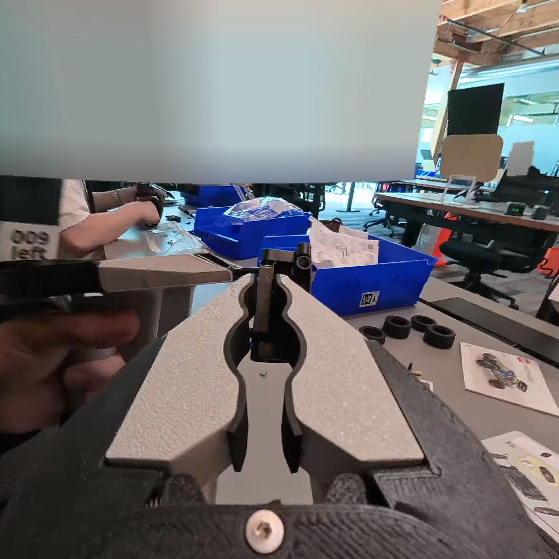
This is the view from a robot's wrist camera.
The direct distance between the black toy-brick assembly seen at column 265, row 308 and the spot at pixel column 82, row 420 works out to 0.08m.
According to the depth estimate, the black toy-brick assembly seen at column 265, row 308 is 0.13m from the camera.
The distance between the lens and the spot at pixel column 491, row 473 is 0.06m.
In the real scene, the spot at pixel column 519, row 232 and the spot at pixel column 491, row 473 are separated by 2.05m, point to point.
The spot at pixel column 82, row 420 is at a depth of 0.07m.
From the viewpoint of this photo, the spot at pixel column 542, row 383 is 0.46m away.
